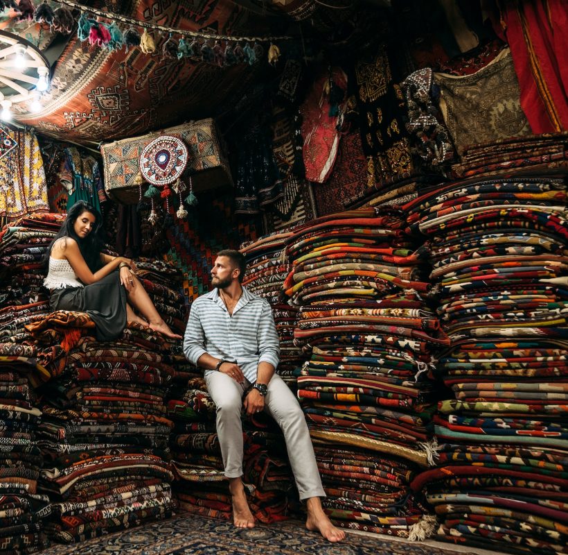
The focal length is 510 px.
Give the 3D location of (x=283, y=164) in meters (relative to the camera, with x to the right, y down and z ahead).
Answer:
(0.00, -0.94, 4.20)

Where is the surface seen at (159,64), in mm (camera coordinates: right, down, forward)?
(-915, -1568, 3734)

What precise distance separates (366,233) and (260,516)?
5.06ft

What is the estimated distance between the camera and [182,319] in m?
3.78

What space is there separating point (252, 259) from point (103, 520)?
188 cm

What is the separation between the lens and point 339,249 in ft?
9.15

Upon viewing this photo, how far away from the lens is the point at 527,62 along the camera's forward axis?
2895mm

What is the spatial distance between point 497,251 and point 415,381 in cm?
71

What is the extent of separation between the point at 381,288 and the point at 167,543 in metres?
1.54

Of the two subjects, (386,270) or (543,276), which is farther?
(386,270)

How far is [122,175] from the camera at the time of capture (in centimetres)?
438

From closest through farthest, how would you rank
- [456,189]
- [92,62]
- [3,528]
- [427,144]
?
[3,528] < [456,189] < [427,144] < [92,62]

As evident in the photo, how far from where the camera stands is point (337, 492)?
2473 mm

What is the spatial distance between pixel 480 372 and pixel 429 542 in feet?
2.47

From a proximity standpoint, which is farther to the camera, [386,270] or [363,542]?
[386,270]

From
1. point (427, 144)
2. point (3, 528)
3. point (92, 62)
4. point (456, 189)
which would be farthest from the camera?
point (92, 62)

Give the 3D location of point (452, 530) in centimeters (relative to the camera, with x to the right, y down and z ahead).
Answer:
(71, 106, 213)

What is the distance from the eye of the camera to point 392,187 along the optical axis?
305cm

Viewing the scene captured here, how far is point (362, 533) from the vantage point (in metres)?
2.29

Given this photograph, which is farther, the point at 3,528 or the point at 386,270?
the point at 386,270

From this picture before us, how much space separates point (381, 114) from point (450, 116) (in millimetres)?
509

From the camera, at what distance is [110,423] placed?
8.68 feet

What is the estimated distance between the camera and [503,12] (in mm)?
2959
